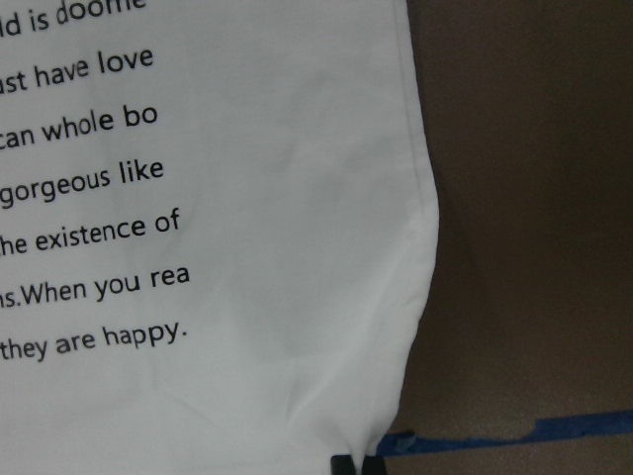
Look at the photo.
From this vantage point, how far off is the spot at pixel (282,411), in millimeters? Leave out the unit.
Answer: 196
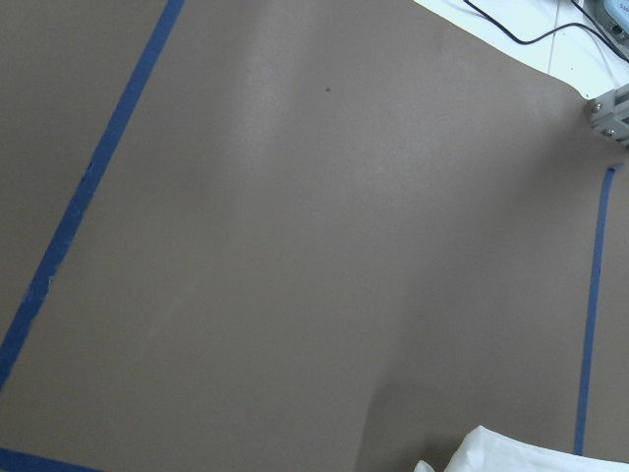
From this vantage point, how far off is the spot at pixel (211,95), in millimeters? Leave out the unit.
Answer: 309
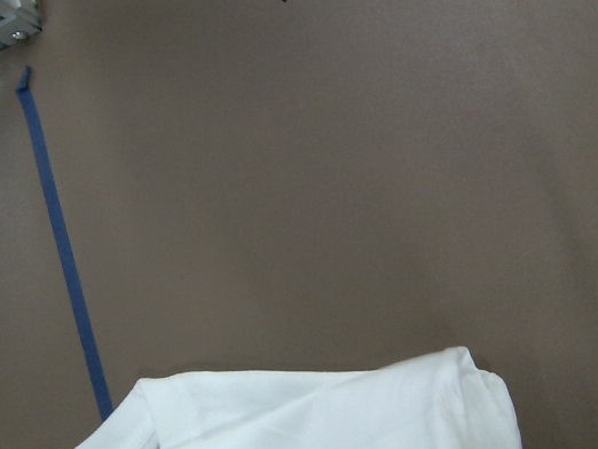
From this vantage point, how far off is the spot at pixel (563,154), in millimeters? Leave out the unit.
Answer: 264
